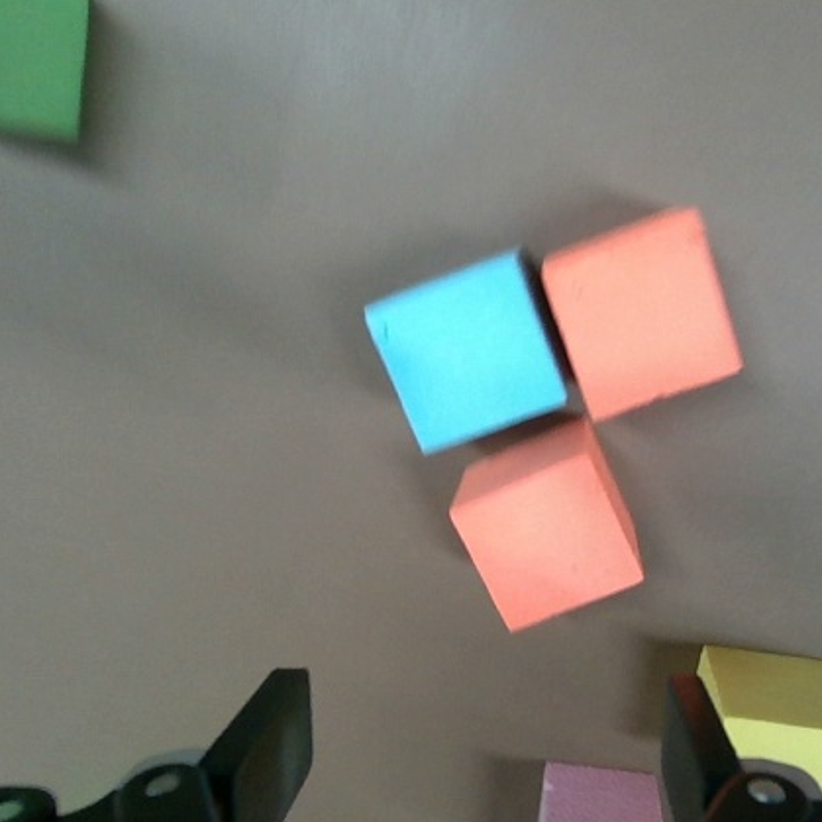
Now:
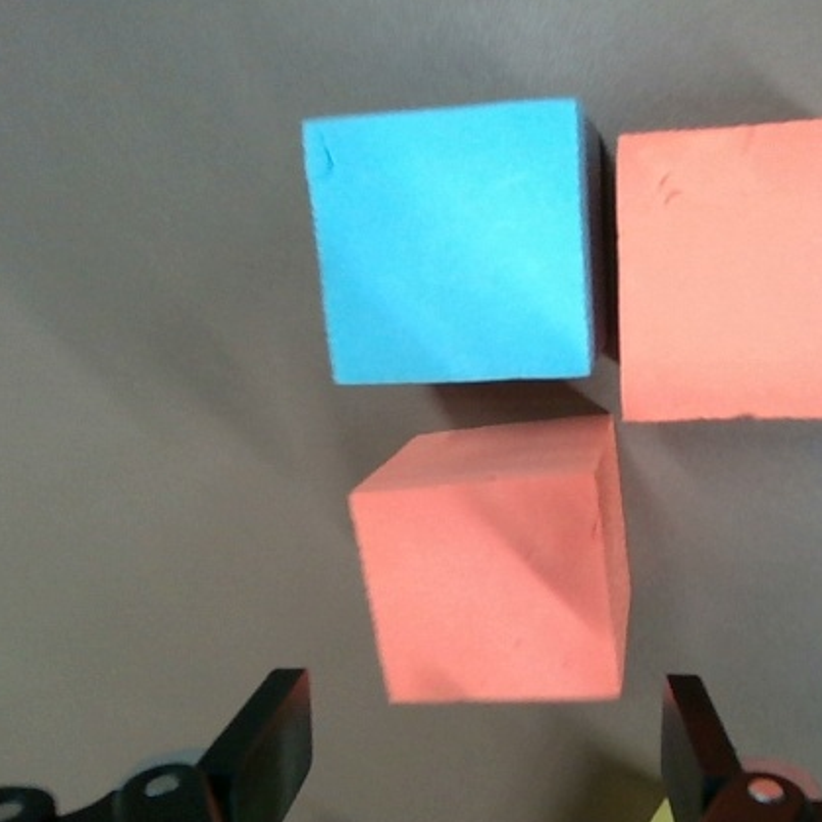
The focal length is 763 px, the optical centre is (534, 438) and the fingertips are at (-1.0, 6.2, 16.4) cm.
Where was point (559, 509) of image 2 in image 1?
[573, 485]
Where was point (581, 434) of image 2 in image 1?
[571, 435]
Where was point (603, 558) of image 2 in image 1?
[609, 505]
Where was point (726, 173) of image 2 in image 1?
[605, 272]
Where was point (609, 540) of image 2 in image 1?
[609, 493]
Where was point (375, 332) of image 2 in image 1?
[438, 417]
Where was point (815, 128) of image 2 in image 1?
[645, 234]
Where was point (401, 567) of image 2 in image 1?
[490, 547]
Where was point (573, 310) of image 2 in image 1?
[546, 368]
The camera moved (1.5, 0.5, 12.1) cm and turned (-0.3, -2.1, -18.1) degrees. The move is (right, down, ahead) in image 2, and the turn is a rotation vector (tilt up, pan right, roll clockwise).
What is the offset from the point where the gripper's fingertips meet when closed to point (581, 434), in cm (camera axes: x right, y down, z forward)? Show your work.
In image 1: (571, 435)
Lens distortion: small, but the parallax is too slight for a reliable depth
Depth by eye ≈ 21.1 cm
Right of the camera = (x - centre x) * depth / focal length = (581 - 534) * 21.1 / 763 = 1.3 cm
Down from the camera = (y - centre y) * depth / focal length = (434 - 438) * 21.1 / 763 = -0.1 cm
Offset = (right, down, depth) - fingertips = (1.3, -0.1, 21.1) - (-1.0, 6.2, 16.4) = (2.3, -6.3, 4.7) cm
Would the fingertips close on that exact spot? no
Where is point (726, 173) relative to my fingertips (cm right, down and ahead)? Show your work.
In image 1: (605, 272)
Lens distortion: small
With the camera's turn undone = (605, 272) rotated by (0.3, 2.1, 18.1) degrees = (682, 302)
Parallax in y = 302 - 173 = 129 px
Pixels from centre = 302 - 438 = -136 px
Depth = (focal length * move down - pixels from centre * move ahead) / parallax = (763 * 0.5 - (-136) * 12.1) / 129 = (381.5 - (-1645.6)) / 129 = 2027.1 / 129 = 15.7 cm
Right of the camera = (x - centre x) * depth / focal length = (726 - 534) * 15.7 / 763 = 4.0 cm
Down from the camera = (y - centre y) * depth / focal length = (173 - 438) * 15.7 / 763 = -5.5 cm
Offset = (right, down, depth) - fingertips = (4.0, -5.5, 15.7) - (-1.0, 6.2, 16.4) = (5.0, -11.7, -0.7) cm
Would the fingertips close on that exact spot? no
